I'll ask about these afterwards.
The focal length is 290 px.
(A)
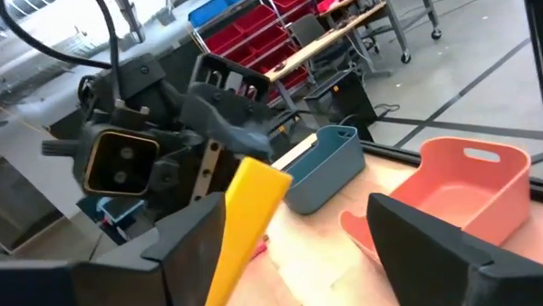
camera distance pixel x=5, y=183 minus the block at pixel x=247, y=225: 4134 mm.
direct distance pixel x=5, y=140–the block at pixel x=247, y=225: 5650 mm.
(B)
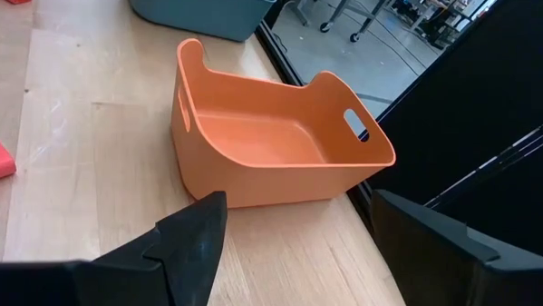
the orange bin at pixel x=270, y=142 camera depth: 336 mm.
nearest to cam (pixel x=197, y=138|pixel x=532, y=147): Pixel x=197, y=138.
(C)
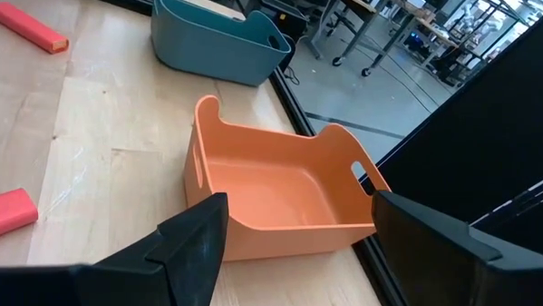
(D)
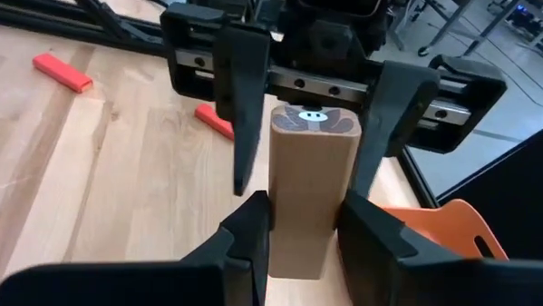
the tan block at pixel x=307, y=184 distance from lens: 92 mm.
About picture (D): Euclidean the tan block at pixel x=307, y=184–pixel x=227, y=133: 352 mm.
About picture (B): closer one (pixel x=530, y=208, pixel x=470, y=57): Pixel x=530, y=208.
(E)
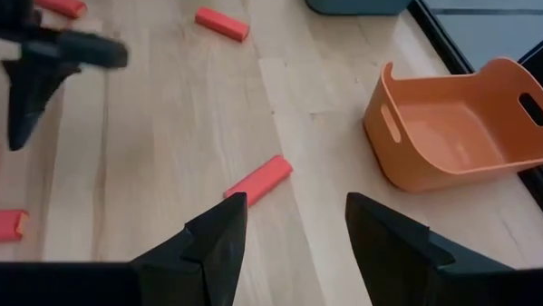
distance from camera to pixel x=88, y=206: 275 mm.
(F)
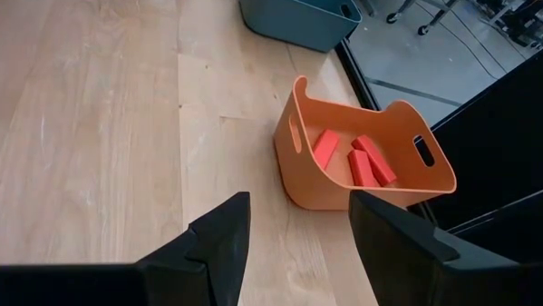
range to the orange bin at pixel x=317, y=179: 269 mm.
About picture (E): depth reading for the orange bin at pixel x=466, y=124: 399 mm.
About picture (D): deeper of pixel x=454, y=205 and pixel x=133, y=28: Pixel x=133, y=28.
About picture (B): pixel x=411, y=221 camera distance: 80 mm.
